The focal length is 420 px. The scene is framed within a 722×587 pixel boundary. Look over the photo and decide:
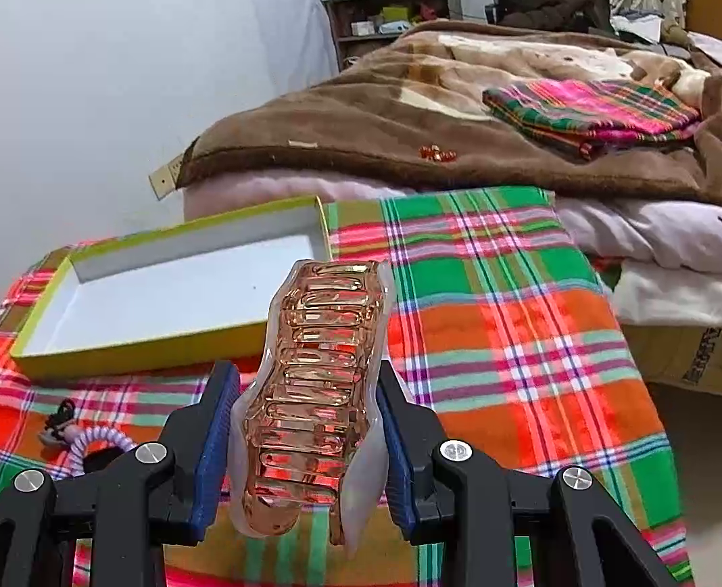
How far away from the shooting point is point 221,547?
0.579 feet

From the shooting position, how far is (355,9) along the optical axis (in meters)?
1.988

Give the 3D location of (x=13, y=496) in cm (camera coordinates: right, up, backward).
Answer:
(-5.9, -3.8, -4.8)

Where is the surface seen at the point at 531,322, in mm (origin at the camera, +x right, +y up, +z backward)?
(116, -20, -267)

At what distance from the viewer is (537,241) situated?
1.087ft

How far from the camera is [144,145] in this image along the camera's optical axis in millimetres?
1083

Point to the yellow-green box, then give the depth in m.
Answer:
(140, 343), 0.254 m

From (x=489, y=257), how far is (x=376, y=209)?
0.412ft

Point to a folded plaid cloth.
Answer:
(593, 113)

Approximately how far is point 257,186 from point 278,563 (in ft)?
1.482

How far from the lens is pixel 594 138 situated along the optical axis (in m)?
0.502

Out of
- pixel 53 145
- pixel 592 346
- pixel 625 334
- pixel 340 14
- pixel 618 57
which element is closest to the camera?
pixel 592 346

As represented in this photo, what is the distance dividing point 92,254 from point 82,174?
764mm

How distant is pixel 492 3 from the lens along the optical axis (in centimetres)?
191.8

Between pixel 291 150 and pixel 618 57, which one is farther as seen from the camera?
pixel 618 57

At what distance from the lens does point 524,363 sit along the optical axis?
243 millimetres

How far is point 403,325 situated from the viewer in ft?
0.924

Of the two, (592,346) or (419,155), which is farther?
(419,155)

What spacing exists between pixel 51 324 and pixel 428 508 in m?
0.394
